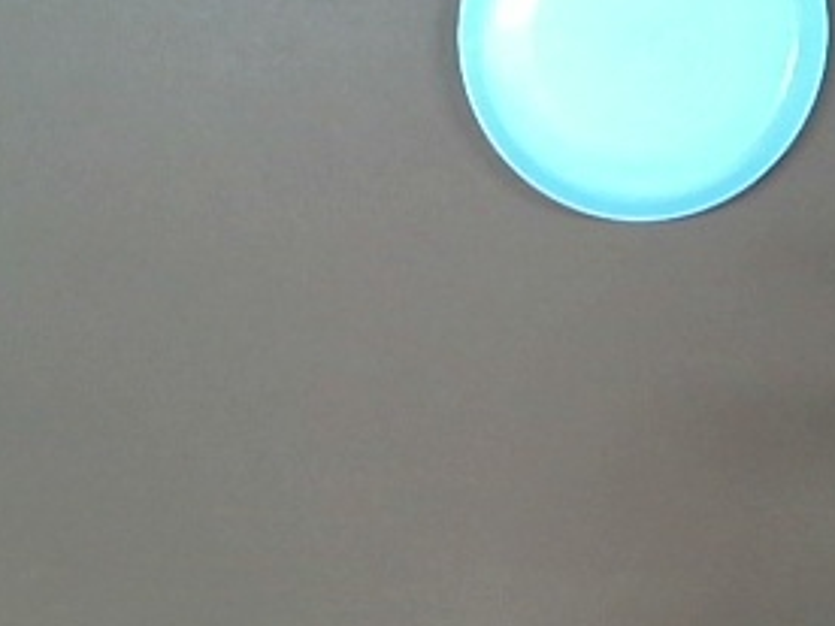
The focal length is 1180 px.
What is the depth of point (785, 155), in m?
0.614
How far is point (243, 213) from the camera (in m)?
0.633
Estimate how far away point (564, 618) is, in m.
0.671
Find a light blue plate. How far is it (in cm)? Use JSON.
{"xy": [639, 25], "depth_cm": 59.8}
